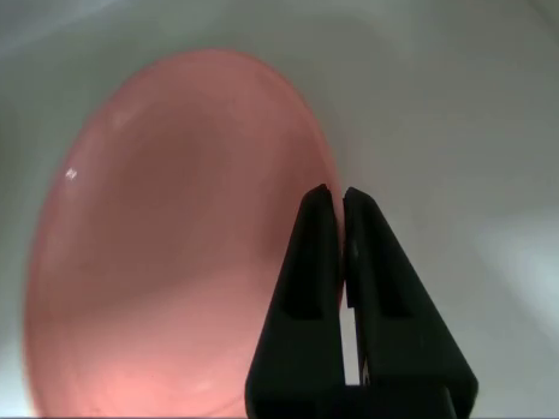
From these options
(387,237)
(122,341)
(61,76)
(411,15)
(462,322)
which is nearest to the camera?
(387,237)

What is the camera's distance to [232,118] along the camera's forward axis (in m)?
0.160

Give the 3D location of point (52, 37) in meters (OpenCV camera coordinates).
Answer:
(-0.230, -0.175, 0.416)

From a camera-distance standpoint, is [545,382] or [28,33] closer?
[545,382]

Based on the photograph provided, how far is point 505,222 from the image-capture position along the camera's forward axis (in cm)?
14.4

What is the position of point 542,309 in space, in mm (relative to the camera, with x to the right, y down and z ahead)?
(89, 34, 124)

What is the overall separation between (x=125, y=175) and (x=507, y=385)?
17.6 cm

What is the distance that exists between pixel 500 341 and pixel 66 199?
0.651 ft

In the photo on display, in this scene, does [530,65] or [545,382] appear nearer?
[545,382]

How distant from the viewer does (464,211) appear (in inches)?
6.01

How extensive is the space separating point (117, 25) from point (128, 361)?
323mm

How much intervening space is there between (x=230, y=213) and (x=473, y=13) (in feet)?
0.583

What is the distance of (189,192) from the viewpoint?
0.560 feet

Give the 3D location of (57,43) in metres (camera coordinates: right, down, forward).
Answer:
(-0.218, -0.163, 0.402)

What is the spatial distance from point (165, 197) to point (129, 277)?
1.53 inches

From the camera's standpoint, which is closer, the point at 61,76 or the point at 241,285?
the point at 241,285

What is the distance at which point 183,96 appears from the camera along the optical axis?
0.571ft

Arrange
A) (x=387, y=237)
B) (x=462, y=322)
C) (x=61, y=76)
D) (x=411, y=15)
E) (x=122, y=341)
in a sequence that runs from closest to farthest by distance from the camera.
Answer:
1. (x=387, y=237)
2. (x=462, y=322)
3. (x=122, y=341)
4. (x=411, y=15)
5. (x=61, y=76)

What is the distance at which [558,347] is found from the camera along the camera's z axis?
11.7 centimetres

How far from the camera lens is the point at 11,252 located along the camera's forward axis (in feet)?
0.828

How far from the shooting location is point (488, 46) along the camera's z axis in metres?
0.194

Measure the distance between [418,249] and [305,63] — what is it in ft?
0.476

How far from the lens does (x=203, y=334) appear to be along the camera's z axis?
15.8 cm
